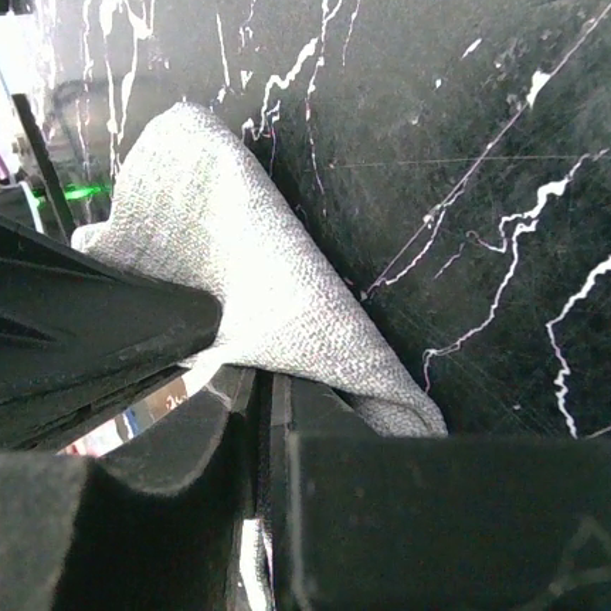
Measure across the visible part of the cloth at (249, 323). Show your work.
Real size ~ 3.7 cm
Endpoints: (200, 371), (321, 255)
Size in the image = sqrt((321 - 200)**2 + (371 - 255)**2) = 168 px
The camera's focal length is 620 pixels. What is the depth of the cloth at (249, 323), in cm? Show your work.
Distance from the camera = focal length * real size / size in the image = 620 * 3.7 / 168 = 13.7 cm
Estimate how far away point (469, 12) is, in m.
0.086
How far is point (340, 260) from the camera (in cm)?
13.3
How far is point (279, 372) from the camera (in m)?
0.116
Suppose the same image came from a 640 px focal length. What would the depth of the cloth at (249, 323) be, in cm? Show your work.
Distance from the camera = focal length * real size / size in the image = 640 * 3.7 / 168 = 14.1 cm
